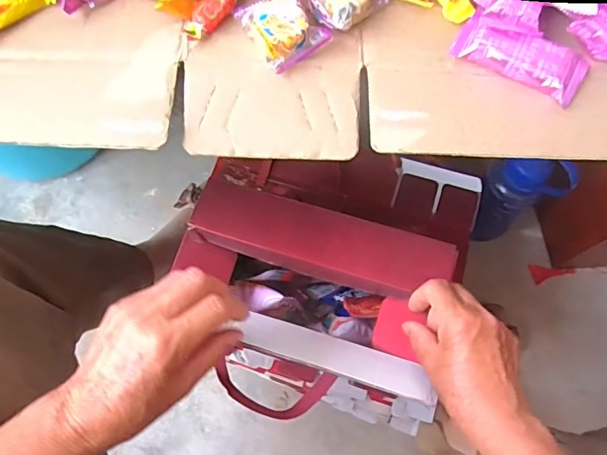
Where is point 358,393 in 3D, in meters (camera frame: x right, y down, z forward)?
(0.071, 0.213, 0.614)

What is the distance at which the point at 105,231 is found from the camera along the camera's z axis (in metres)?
0.84

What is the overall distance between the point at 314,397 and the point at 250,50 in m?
0.32

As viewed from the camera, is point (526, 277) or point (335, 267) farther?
point (526, 277)

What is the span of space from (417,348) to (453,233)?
297 millimetres

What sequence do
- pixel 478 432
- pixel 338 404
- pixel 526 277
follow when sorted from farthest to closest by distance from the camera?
pixel 526 277
pixel 338 404
pixel 478 432

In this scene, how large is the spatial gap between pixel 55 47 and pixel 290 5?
0.618 feet

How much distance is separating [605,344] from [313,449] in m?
0.49

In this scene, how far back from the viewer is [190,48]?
1.211ft

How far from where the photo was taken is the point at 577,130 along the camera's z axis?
1.166 ft

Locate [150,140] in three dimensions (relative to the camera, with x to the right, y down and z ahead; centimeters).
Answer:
(-11.4, -6.5, 35.0)

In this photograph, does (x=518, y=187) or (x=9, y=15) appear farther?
(x=518, y=187)

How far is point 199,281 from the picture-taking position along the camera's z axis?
1.106ft

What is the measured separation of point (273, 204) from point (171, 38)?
7.05 inches

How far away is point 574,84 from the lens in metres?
0.36

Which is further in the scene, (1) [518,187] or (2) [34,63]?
(1) [518,187]

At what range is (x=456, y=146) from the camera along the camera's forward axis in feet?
1.14

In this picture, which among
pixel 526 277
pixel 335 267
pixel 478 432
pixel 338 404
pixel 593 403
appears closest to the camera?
pixel 478 432

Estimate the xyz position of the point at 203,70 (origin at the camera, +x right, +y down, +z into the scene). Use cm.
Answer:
(-7.8, -12.2, 36.6)

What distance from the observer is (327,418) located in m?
0.71

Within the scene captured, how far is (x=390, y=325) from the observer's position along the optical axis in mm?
464

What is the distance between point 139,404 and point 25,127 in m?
0.22

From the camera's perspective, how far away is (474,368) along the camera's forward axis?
36.2 centimetres
